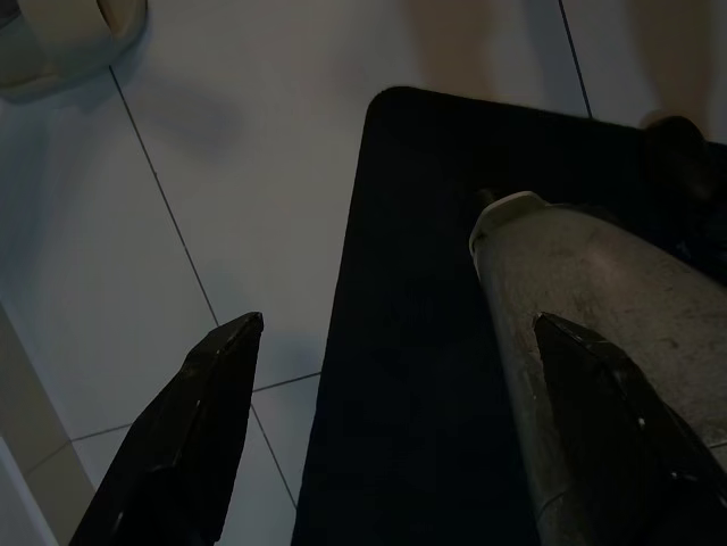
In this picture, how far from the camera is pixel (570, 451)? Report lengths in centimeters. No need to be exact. 9 cm
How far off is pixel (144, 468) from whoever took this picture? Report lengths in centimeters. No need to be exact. 7 cm
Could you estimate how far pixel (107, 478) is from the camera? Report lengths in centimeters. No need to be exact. 6 cm
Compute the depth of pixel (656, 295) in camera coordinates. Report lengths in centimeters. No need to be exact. 11 cm
